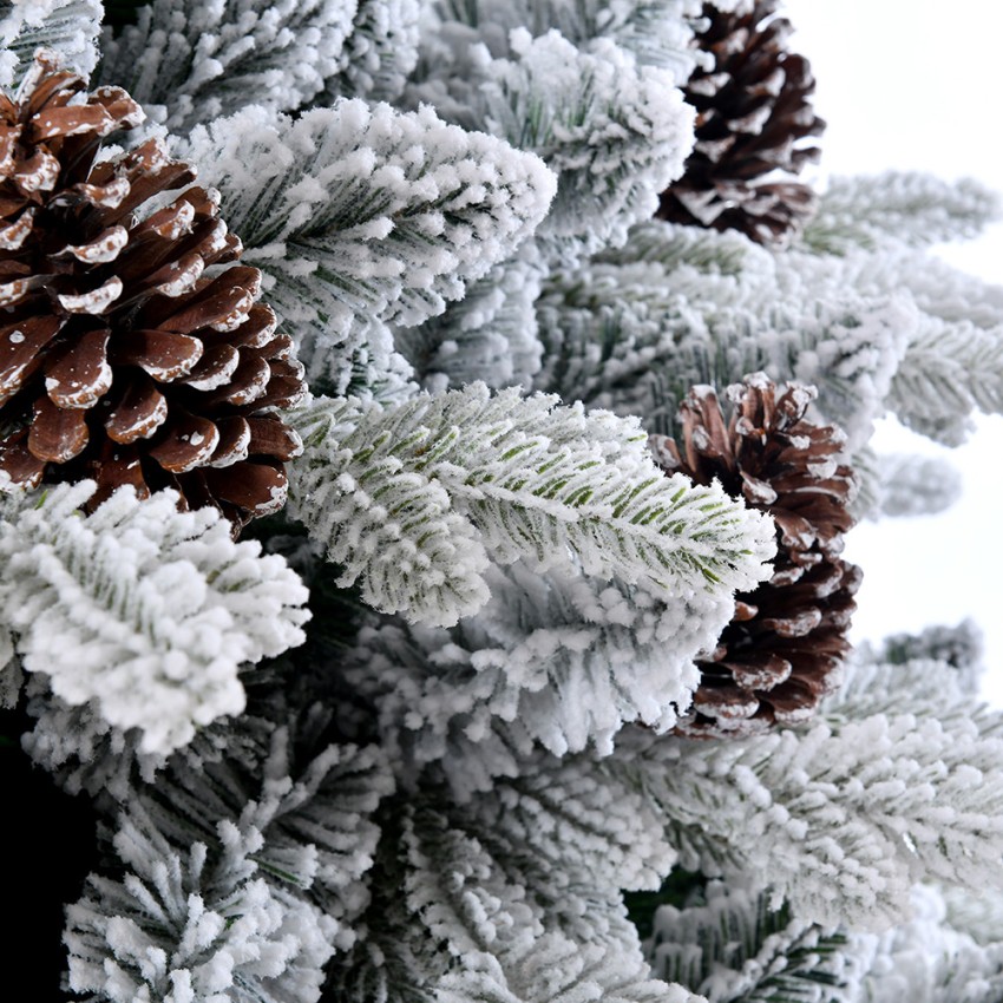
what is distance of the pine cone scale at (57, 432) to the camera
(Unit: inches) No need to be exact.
12 in.
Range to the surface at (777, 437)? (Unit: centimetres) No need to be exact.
The camera is 41 cm from the surface at (777, 437).
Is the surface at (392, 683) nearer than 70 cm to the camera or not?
yep
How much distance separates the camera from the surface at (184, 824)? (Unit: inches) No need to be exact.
Close to 15 in.
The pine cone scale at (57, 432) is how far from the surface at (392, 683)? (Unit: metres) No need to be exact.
0.14 m
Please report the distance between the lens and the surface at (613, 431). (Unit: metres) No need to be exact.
Depth: 0.34 m.
